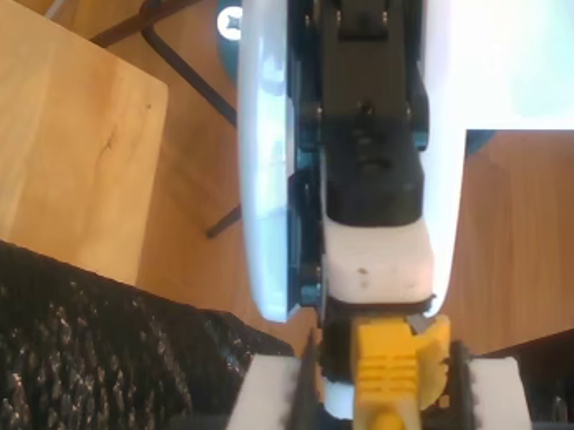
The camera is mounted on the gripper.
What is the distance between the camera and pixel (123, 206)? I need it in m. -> 0.728 m
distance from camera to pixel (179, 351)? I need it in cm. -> 57.9 cm
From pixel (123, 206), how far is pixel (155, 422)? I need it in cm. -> 21.4 cm
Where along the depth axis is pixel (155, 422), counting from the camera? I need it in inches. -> 21.8 in
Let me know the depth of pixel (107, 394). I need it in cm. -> 53.9 cm
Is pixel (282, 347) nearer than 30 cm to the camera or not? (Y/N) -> N
